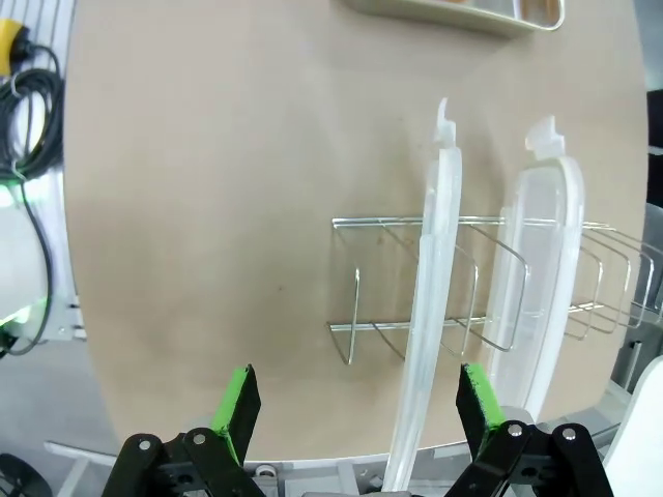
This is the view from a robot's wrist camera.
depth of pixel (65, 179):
27 cm
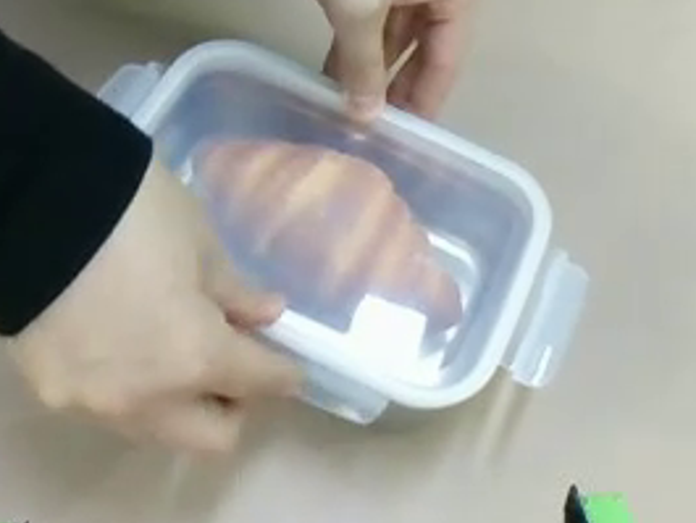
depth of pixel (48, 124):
29 cm
